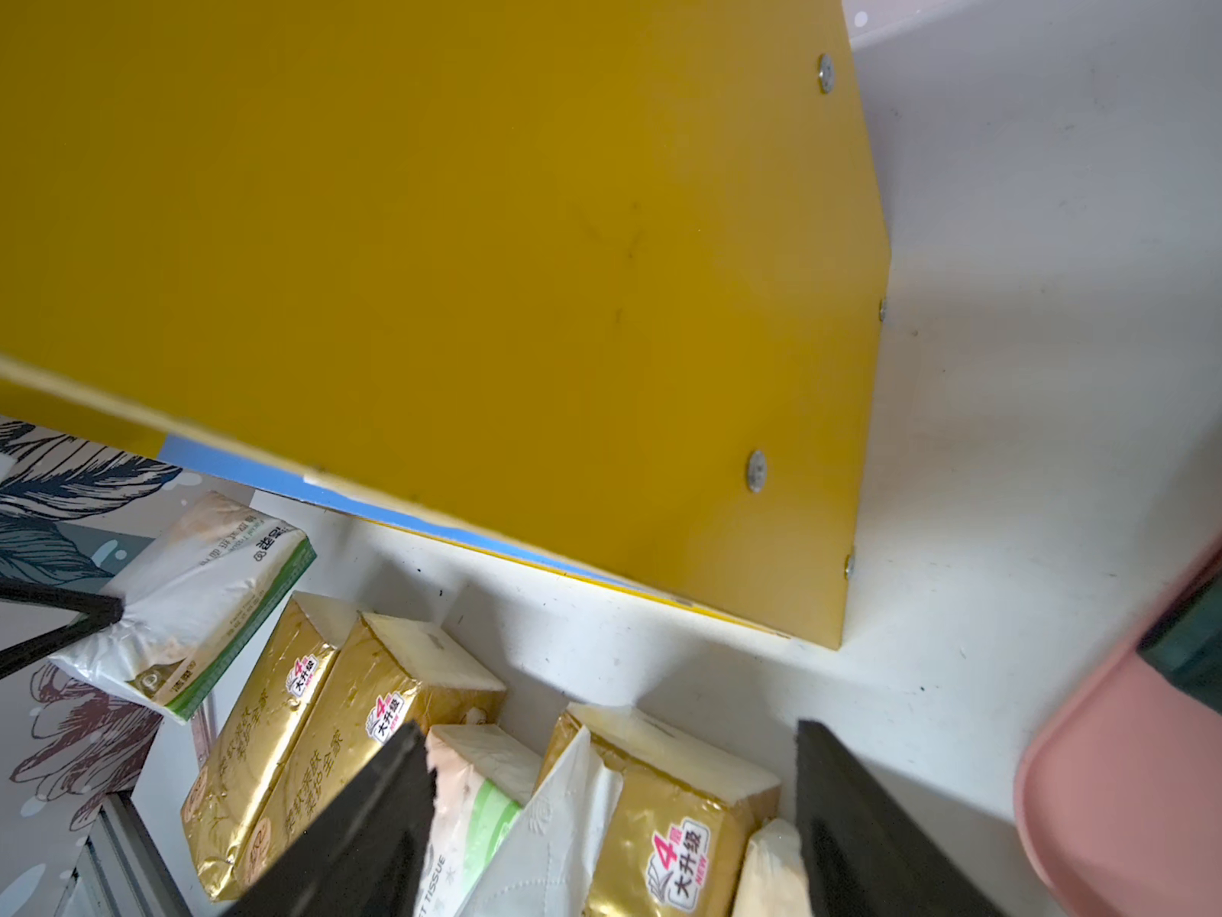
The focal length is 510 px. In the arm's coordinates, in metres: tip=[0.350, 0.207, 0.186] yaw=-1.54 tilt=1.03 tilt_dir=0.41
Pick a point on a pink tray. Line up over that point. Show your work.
Pink tray: at (1171, 819)
Going straight down, the gripper lands at: (813, 738)
Gap right in the image ≈ 0.107 m
Gap up in the image ≈ -0.019 m
Image right, in the arm's axes = (cos(yaw), sin(yaw)) = (cos(-1.54), sin(-1.54)) = (0.031, -1.000)
Image up, in the arm's axes = (-sin(yaw), cos(yaw)) = (1.000, 0.031)
Move = gap right × image right + gap up × image up = 0.107 × (0.031, -1.000) + (-0.019) × (1.000, 0.031) = (-0.016, -0.108) m
Goal = tip + move = (0.350, 0.207) + (-0.016, -0.108) = (0.334, 0.099) m
Length of the move = √((-0.016)² + (-0.108)²) = 0.109 m
Lined up before the move (within 0.02 m)? 0.109 ≥ 0.02, so no
